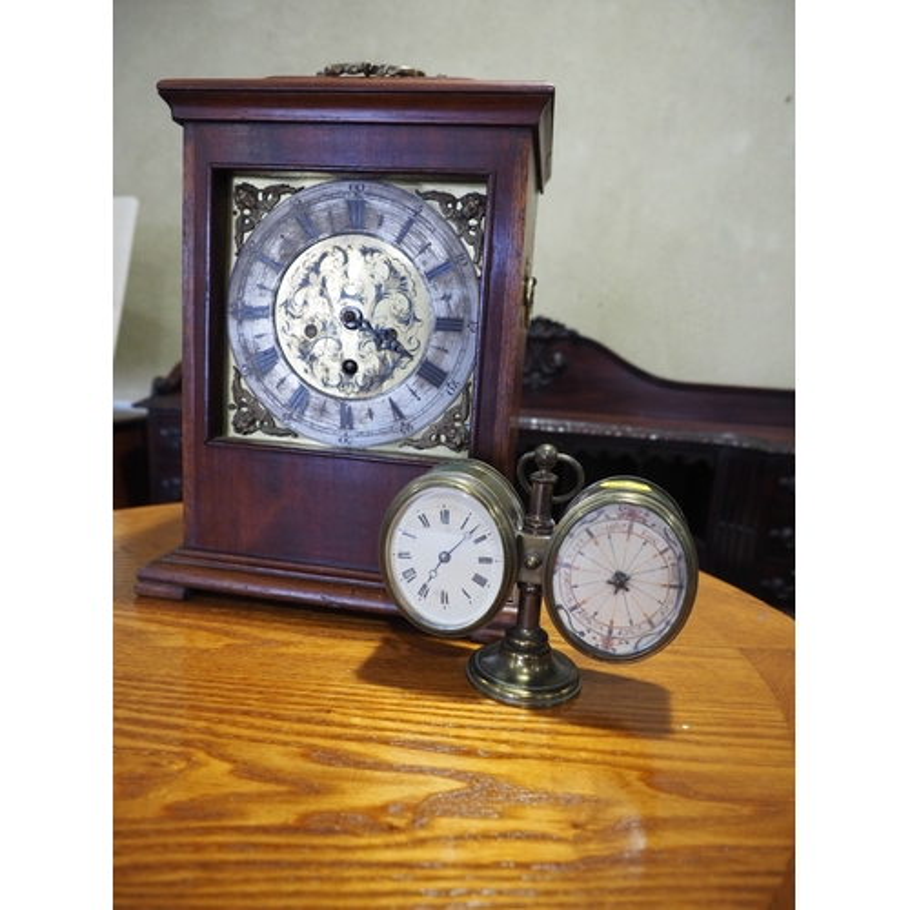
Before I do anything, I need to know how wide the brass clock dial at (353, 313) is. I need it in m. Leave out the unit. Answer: 0.15
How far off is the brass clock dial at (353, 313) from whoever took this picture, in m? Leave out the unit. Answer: 0.57
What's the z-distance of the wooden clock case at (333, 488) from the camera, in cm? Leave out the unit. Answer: 59
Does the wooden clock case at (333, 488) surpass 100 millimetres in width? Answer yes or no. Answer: yes
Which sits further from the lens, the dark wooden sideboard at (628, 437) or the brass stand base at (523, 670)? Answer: dark wooden sideboard
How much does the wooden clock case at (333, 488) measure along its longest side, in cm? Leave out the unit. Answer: 33
